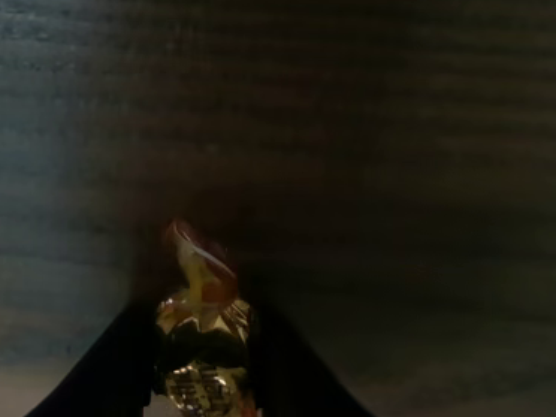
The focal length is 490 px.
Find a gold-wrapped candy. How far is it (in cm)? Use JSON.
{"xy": [205, 316], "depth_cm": 8.4}
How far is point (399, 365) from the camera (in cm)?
10.3
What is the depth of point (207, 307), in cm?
8.4
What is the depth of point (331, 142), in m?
0.081
